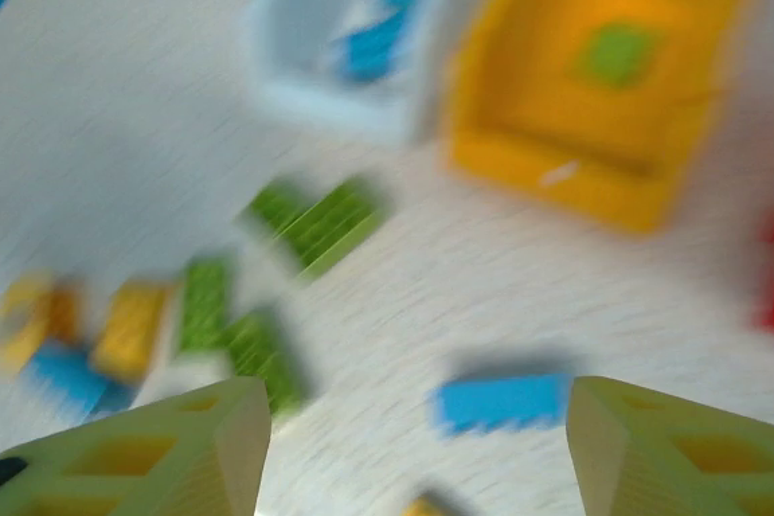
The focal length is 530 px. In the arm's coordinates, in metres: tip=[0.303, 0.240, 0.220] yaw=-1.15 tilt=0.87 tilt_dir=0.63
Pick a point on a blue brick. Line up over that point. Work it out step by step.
Blue brick: at (528, 402)
Going straight down, the gripper lands at: (507, 411)
Gap right in the image ≈ 0.011 m
Gap up in the image ≈ 0.005 m
Image right, in the arm's axes = (cos(yaw), sin(yaw)) = (cos(-1.15), sin(-1.15)) = (0.408, -0.913)
Image up, in the arm's axes = (-sin(yaw), cos(yaw)) = (0.913, 0.408)
Move = gap right * image right + gap up * image up = 0.011 * (0.408, -0.913) + 0.005 * (0.913, 0.408) = (0.009, -0.008) m
Target = tip + move = (0.303, 0.240) + (0.009, -0.008) = (0.312, 0.232) m
Length of the move = sqrt(0.009^2 + (-0.008)^2) = 0.012 m
Lined up before the move (within 0.02 m)? 0.012 < 0.02, so yes
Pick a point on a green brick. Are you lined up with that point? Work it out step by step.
Green brick: at (208, 281)
Going straight down, the gripper lands at: (507, 411)
Gap right in the image ≈ -0.188 m
Gap up in the image ≈ 0.083 m
Image right, in the arm's axes = (cos(yaw), sin(yaw)) = (cos(-1.15), sin(-1.15)) = (0.408, -0.913)
Image up, in the arm's axes = (-sin(yaw), cos(yaw)) = (0.913, 0.408)
Move = gap right * image right + gap up * image up = -0.188 * (0.408, -0.913) + 0.083 * (0.913, 0.408) = (-0.001, 0.206) m
Target = tip + move = (0.303, 0.240) + (-0.001, 0.206) = (0.302, 0.446) m
Length of the move = sqrt((-0.001)^2 + 0.206^2) = 0.206 m
Lined up (within 0.02 m)? 0.206 >= 0.02, so no
